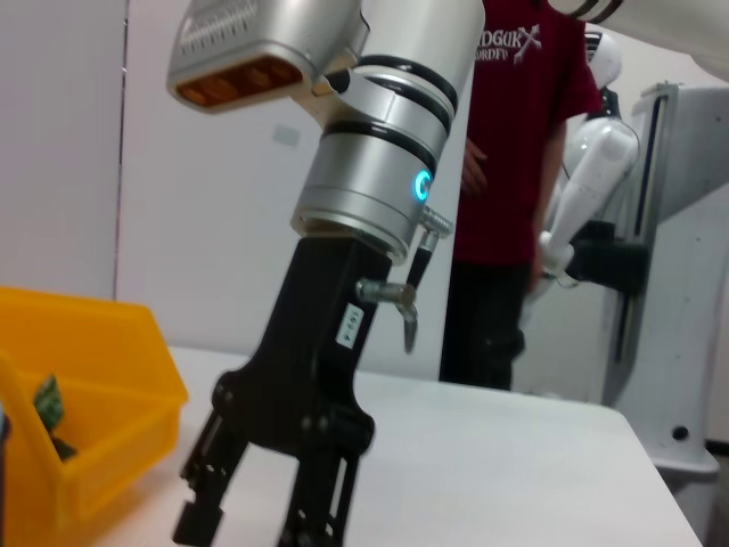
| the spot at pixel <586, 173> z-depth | 5.9 feet |
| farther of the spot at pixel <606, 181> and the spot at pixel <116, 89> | the spot at pixel <606, 181> |
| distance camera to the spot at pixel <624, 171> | 5.8 feet |
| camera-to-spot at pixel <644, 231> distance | 6.3 feet |
